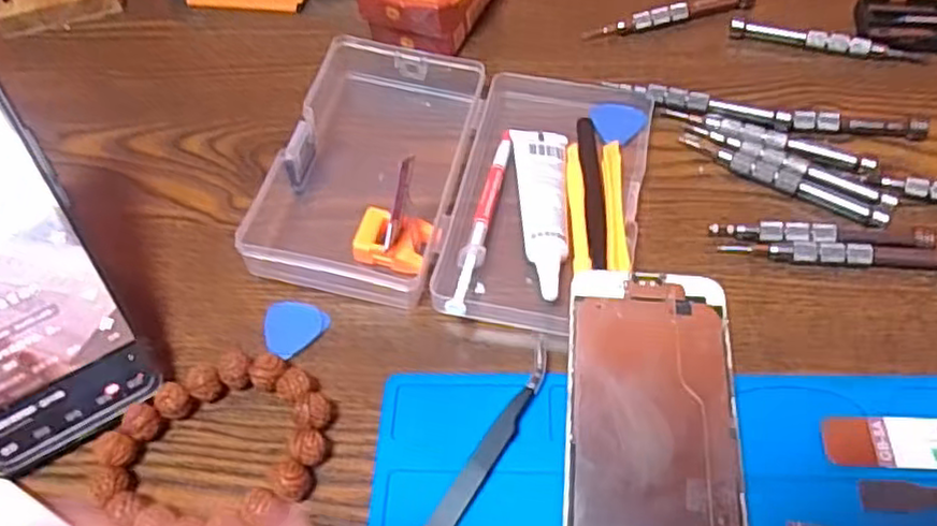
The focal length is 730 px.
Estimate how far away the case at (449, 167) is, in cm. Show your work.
Endpoints: (267, 172), (635, 243)
Physical size: about 18.5 cm
Apparent size = sqrt((635 - 267)^2 + (243 - 172)^2) = 375 px
Distance from the camera = focal length * physical size / apparent size = 730 * 18.5 / 375 = 36.0 cm
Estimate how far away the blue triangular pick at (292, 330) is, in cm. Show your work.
Endpoints: (262, 326), (329, 326)
Physical size: about 3.1 cm
Apparent size = 329 - 262 = 67 px
Distance from the camera = focal length * physical size / apparent size = 730 * 3.1 / 67 = 33.8 cm
